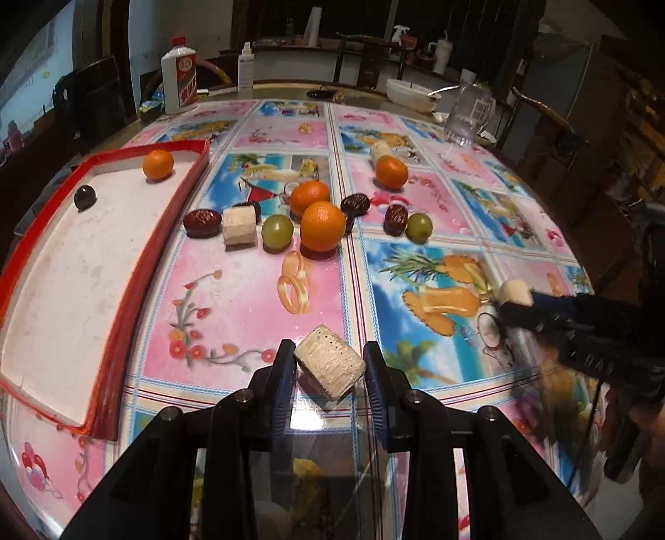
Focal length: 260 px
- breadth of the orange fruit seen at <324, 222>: 3.1 centimeters.
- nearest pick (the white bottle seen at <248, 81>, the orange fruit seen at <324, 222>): The orange fruit.
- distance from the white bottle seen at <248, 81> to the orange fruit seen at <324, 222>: 68.1 centimeters.
